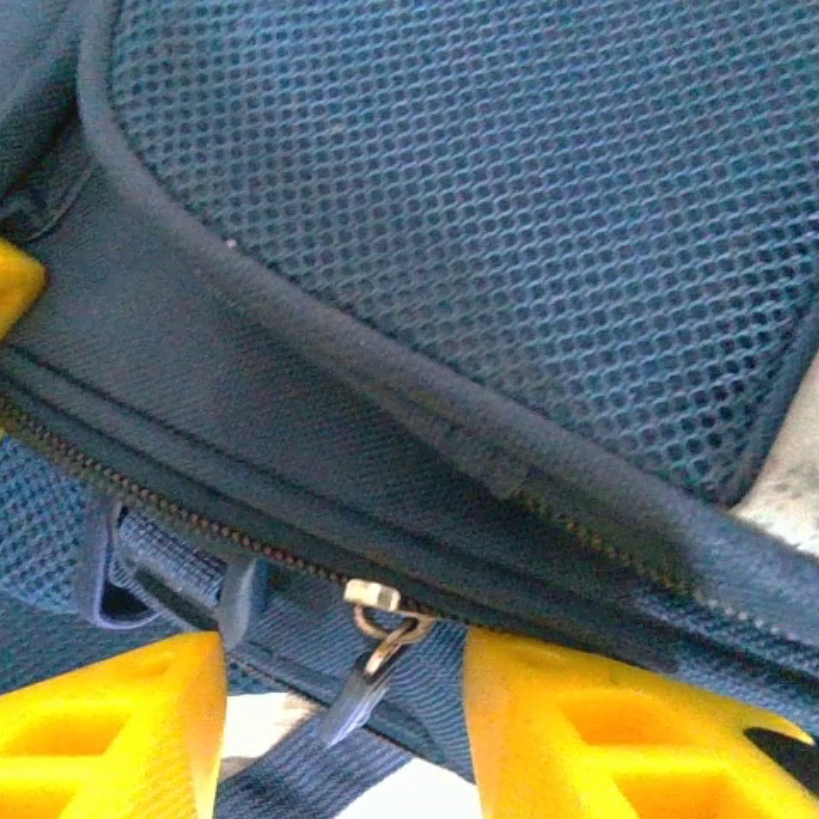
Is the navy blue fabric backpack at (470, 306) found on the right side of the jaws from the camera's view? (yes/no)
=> yes
